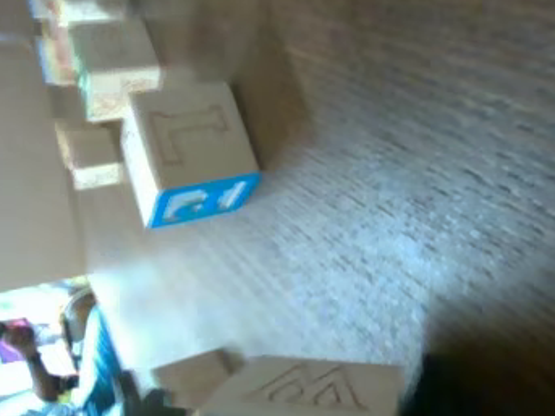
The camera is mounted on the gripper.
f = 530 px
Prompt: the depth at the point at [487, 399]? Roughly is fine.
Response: It's roughly 3 in from the lens.

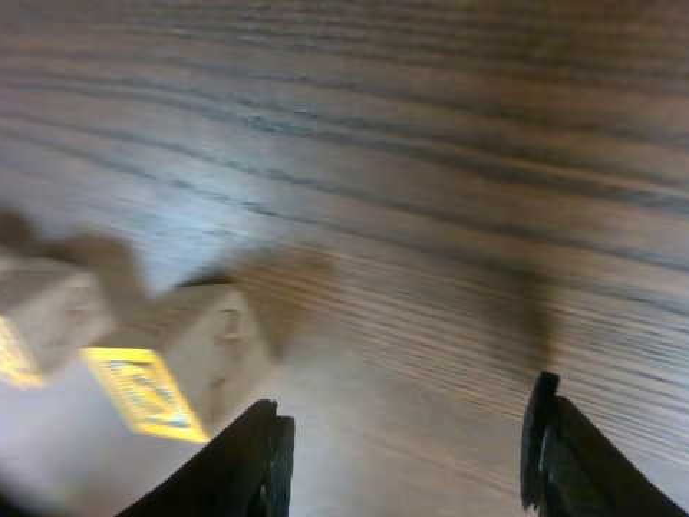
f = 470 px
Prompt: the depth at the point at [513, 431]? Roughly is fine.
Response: It's roughly 4 in from the lens.

